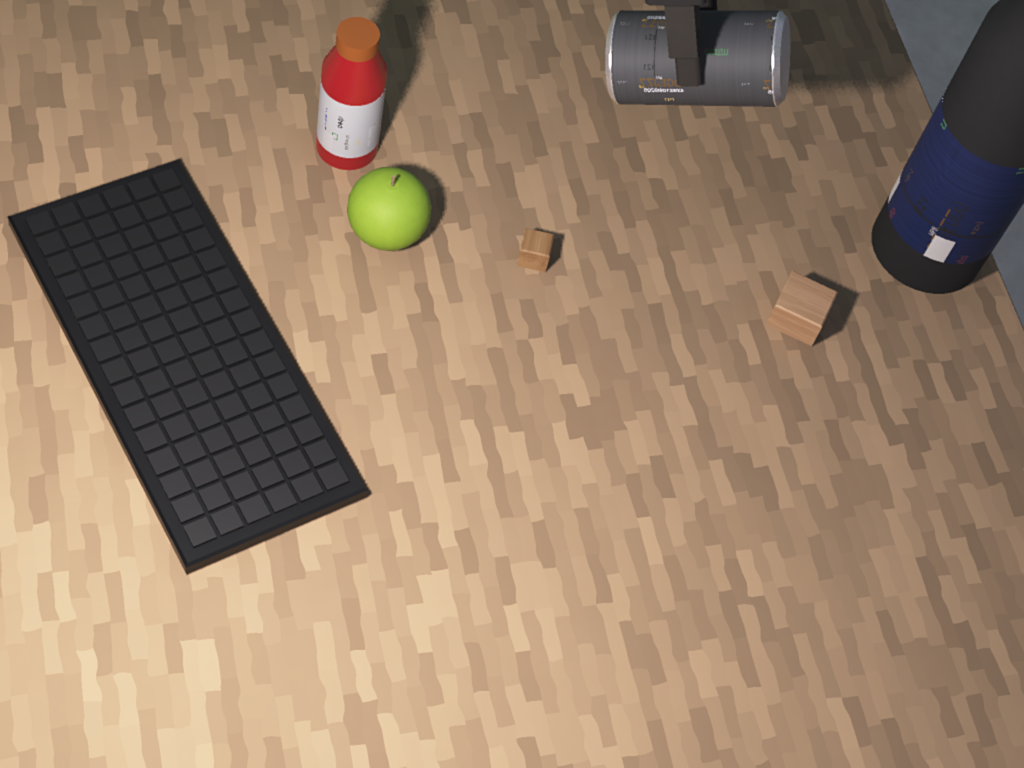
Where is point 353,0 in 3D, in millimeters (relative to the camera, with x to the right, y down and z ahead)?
(-126, -306, 1400)

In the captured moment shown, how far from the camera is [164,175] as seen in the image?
1264 mm

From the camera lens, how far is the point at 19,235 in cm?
122.4

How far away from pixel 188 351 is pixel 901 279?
1.760 feet

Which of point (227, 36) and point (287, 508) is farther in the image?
point (227, 36)

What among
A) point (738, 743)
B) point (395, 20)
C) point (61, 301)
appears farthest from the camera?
point (395, 20)

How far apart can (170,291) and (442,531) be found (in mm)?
254

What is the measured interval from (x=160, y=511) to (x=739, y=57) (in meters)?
0.494

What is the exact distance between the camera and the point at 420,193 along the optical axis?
1248 millimetres

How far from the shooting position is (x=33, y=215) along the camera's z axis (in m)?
1.230

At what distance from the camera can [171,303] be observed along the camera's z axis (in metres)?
1.209

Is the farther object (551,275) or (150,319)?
(551,275)

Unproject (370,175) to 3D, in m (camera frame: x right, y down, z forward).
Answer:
(-0.101, -0.148, 1.249)

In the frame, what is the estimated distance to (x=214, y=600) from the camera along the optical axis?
112.0 cm

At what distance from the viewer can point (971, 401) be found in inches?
50.59

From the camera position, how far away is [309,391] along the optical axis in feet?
3.913

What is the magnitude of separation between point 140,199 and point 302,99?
162 millimetres

